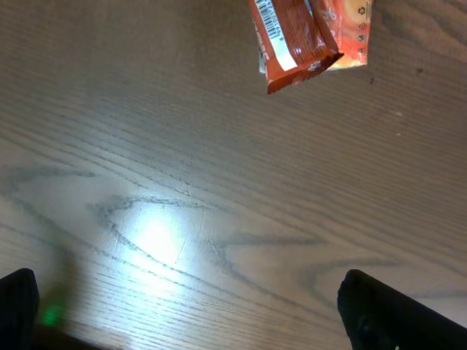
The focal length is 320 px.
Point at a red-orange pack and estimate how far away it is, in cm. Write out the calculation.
Location: (300, 52)
Endpoints: (260, 46), (329, 31)
Apparent size = √((329 - 260)² + (46 - 31)²) = 71 px
Real size ≈ 4.3 cm
Distance = focal length · real size / apparent size = 320 · 4.3 / 71 = 19.4 cm
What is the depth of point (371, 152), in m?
0.273
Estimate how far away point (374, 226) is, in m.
0.295
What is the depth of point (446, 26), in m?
0.242
